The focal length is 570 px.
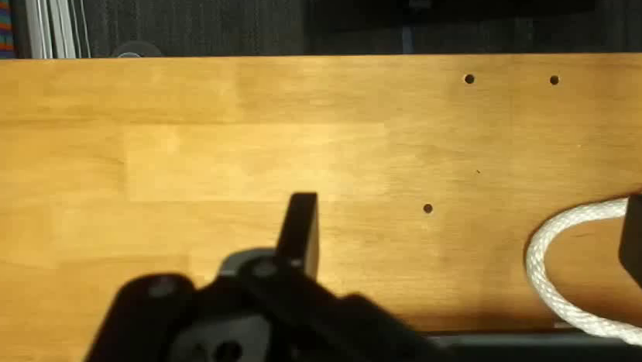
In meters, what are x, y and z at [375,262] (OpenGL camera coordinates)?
(0.055, -0.082, -0.573)

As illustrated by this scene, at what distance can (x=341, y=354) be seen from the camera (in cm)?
8.7

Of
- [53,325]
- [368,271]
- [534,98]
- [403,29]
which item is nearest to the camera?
[534,98]

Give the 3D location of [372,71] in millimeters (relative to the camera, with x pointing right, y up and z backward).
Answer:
(50, 107, -549)

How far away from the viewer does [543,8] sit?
1220 mm

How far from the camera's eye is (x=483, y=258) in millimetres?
557

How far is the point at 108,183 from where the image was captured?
59.9cm

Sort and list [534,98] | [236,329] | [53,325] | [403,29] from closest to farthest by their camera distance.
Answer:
1. [236,329]
2. [534,98]
3. [53,325]
4. [403,29]

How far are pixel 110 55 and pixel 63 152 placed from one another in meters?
0.847

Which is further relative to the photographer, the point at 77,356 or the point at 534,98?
the point at 77,356

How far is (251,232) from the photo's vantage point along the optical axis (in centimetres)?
58.6

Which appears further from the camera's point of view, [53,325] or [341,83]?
[53,325]

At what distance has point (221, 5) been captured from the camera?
132.3cm

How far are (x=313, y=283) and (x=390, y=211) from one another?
457 mm

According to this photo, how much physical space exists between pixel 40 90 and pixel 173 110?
0.452 ft

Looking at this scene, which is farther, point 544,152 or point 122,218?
point 122,218

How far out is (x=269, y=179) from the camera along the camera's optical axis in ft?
1.892

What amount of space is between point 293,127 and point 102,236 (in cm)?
22.8

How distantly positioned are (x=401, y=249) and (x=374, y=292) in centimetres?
5.2

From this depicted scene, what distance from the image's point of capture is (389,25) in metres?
1.274

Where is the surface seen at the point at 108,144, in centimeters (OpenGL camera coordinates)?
(-21.3, 3.8, -59.4)

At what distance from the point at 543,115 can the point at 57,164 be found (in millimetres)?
489

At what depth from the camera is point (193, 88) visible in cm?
57.6
